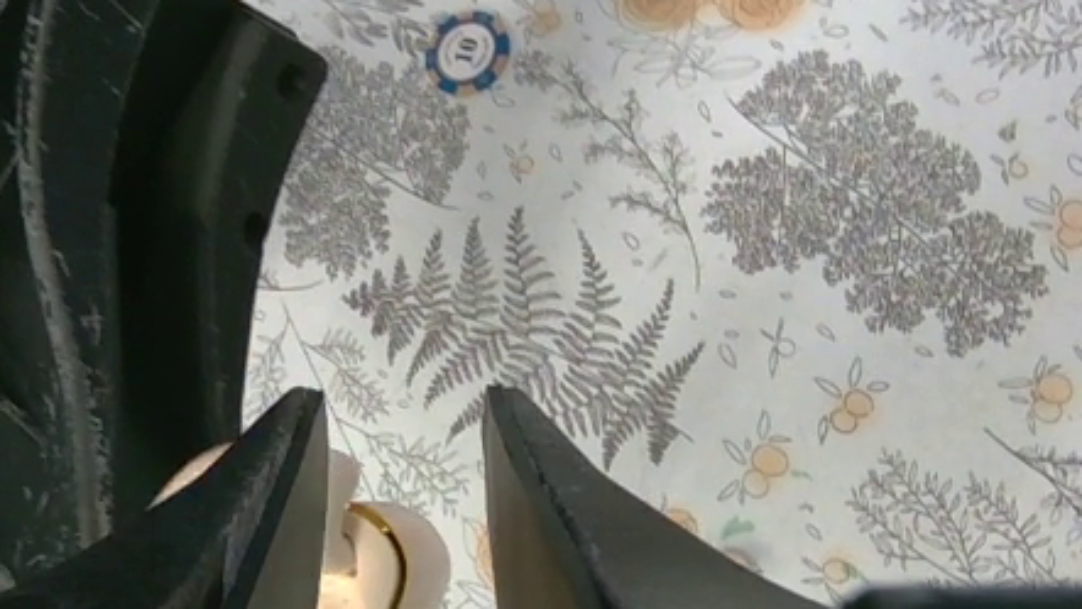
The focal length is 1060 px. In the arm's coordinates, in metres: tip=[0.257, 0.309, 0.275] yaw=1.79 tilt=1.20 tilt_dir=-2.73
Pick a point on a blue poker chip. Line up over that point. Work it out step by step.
Blue poker chip: at (466, 52)
Going straight down, the gripper lands at: (735, 512)
Error right in the picture ~ -0.100 m
Error up in the picture ~ 0.205 m
Picture right, in the arm's axes = (cos(yaw), sin(yaw)) = (cos(1.79), sin(1.79)) = (-0.217, 0.976)
Picture up, in the arm's axes = (-sin(yaw), cos(yaw)) = (-0.976, -0.217)
Move = error right * picture right + error up * picture up = -0.100 * (-0.217, 0.976) + 0.205 * (-0.976, -0.217) = (-0.178, -0.142) m
New position = tip + move = (0.257, 0.309) + (-0.178, -0.142) = (0.079, 0.167) m
Distance to move = sqrt((-0.178)**2 + (-0.142)**2) = 0.228 m
Lined up before moving (within 0.02 m)? 0.228 >= 0.02, so no
